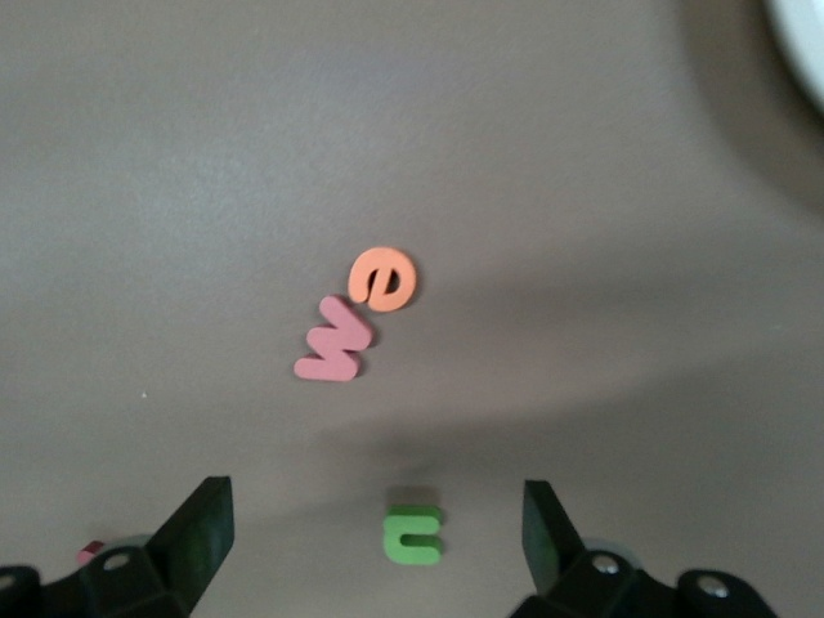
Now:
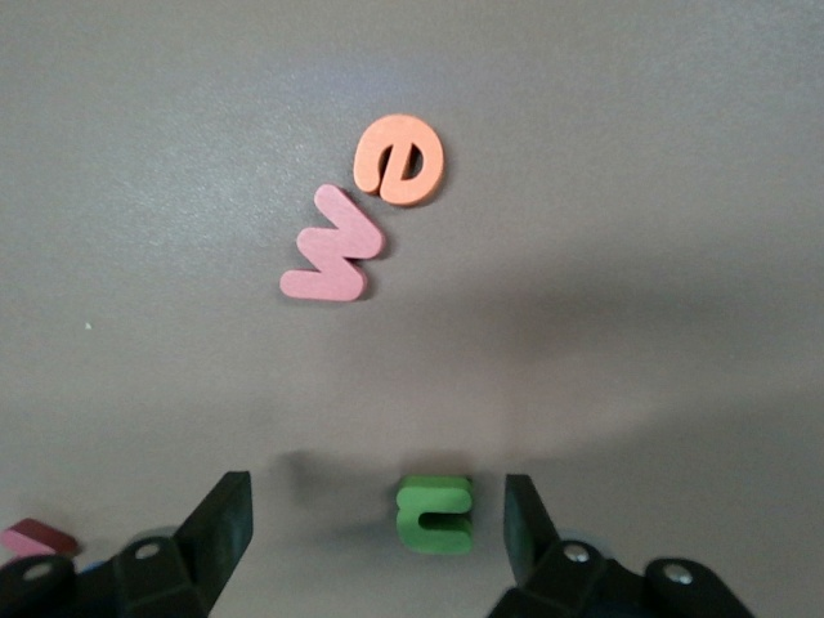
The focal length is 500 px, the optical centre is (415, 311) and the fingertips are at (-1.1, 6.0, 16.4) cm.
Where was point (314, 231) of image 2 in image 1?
[320, 330]
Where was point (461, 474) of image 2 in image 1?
[432, 504]
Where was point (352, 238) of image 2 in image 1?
[348, 336]
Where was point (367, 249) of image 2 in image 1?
[360, 343]
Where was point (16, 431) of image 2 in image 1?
[86, 475]
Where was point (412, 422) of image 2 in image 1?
[394, 466]
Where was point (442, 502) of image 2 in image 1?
[417, 526]
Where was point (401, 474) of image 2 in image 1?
[386, 504]
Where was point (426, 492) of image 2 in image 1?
[405, 519]
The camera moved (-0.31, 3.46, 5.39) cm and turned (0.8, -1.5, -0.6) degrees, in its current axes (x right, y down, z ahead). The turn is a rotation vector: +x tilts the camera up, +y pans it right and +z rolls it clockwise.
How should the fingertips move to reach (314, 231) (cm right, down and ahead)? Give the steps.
In image 1: (320, 330)
Lens distortion: small
Without the rotation = (320, 330) rotated by (-0.8, 1.5, 0.6) degrees = (333, 336)
Disparity in y = 336 - 231 = 105 px
Pixels from centre = 336 - 311 = 25 px
Depth = (focal length * move down - pixels from centre * move ahead) / disparity = (500 * 3.46 - 25 * 5.39) / 105 = (1730 - 134.75) / 105 = 1595.25 / 105 = 15.2 cm
Right of the camera = (x - centre x) * depth / focal length = (314 - 415) * 15.2 / 500 = -3.1 cm
Down from the camera = (y - centre y) * depth / focal length = (231 - 311) * 15.2 / 500 = -2.4 cm
Offset = (right, down, depth) - fingertips = (-3.1, -2.4, 15.2) - (-1.1, 6.0, 16.4) = (-2.0, -8.4, -1.2) cm
Would closing now pinch that exact spot? no
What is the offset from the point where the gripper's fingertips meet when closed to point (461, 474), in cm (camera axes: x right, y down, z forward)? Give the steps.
In image 1: (432, 504)
Lens distortion: small
Without the rotation = (432, 504) rotated by (-0.8, 1.5, 0.6) degrees = (443, 513)
Disparity in y = 513 - 474 = 39 px
Pixels from centre = 513 - 311 = 202 px
Depth = (focal length * move down - pixels from centre * move ahead) / disparity = (500 * 3.46 - 202 * 5.39) / 39 = (1730 - 1088.78) / 39 = 641.22 / 39 = 16.4 cm
Right of the camera = (x - centre x) * depth / focal length = (461 - 415) * 16.4 / 500 = 1.5 cm
Down from the camera = (y - centre y) * depth / focal length = (474 - 311) * 16.4 / 500 = 5.3 cm
Offset = (right, down, depth) - fingertips = (1.5, 5.3, 16.4) - (-1.1, 6.0, 16.4) = (2.6, -0.7, 0.0) cm
Would closing now pinch that exact spot? maybe
